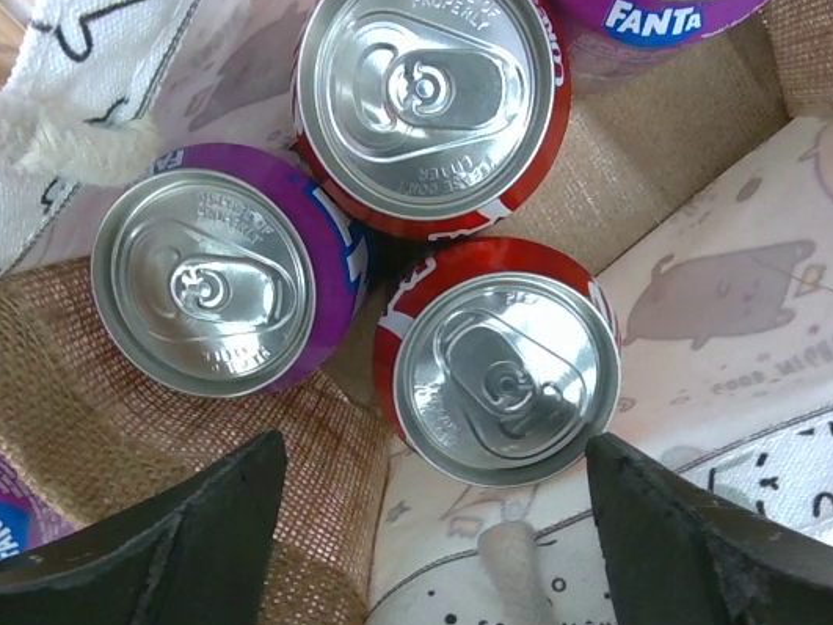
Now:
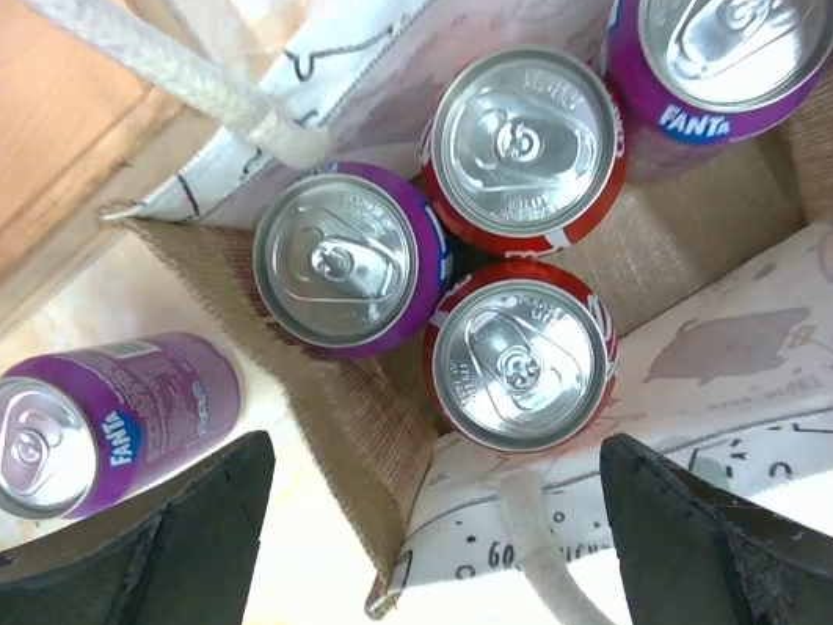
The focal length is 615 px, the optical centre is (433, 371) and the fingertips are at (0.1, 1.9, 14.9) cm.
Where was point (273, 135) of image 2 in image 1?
[58, 156]
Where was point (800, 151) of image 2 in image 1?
[782, 30]
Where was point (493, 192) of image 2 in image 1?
[397, 162]
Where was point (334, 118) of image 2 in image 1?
[156, 100]
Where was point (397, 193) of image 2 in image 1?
[268, 182]
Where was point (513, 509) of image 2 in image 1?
[496, 576]
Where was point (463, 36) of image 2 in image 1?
out of view
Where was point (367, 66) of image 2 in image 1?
[183, 15]
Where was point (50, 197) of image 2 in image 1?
out of view
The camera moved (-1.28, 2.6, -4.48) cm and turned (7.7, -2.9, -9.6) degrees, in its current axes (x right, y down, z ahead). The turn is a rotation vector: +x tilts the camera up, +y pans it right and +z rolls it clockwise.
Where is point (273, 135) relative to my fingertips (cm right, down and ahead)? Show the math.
In image 1: (58, 156)
Lens distortion: small
Corrected for the turn = (58, 156) rotated by (-7.7, 2.9, 9.6) degrees = (145, 197)
Parallax in x = 145 − 273 = -128 px
Pixels from centre = 145 − 433 = -288 px
Depth = (focal length × move right − pixels from centre × move ahead) / parallax = (615 × (-1.28) − (-288) × (-4.48)) / (-128) = (-787.2 − 1290.24) / (-128) = -2077.44 / (-128) = 16.2 cm
Right of the camera = (x − centre x) × depth / focal length = (273 − 433) × 16.2 / 615 = -4.2 cm
Down from the camera = (y − centre y) × depth / focal length = (135 − 371) × 16.2 / 615 = -6.2 cm
Offset = (right, down, depth) − fingertips = (-4.2, -6.2, 16.2) − (0.1, 1.9, 14.9) = (-4.3, -8.1, 1.3) cm
Between the fingers? no
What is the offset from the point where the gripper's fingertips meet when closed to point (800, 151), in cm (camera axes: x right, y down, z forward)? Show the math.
In image 1: (782, 30)
Lens distortion: small
Corrected for the turn = (782, 30) rotated by (-7.7, 2.9, 9.6) degrees = (848, 184)
Parallax in x = 848 − 800 = 48 px
Pixels from centre = 848 − 433 = 415 px
Depth = (focal length × move right − pixels from centre × move ahead) / parallax = (615 × (-1.28) − 415 × (-4.48)) / 48 = (-787.2 − (-1859.2)) / 48 = 1072 / 48 = 22.3 cm
Right of the camera ≈ 13.5 cm
Down from the camera ≈ -8.1 cm
Offset = (right, down, depth) − fingertips = (13.5, -8.1, 22.3) − (0.1, 1.9, 14.9) = (13.4, -10.0, 7.4) cm
Between the fingers? no
